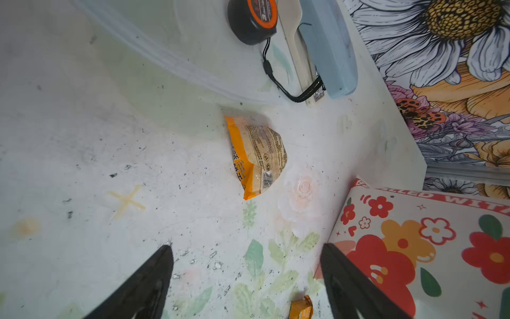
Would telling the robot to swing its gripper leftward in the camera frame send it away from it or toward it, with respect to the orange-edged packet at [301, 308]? away from it
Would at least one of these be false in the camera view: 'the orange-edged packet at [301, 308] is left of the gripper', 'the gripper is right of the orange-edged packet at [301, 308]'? yes
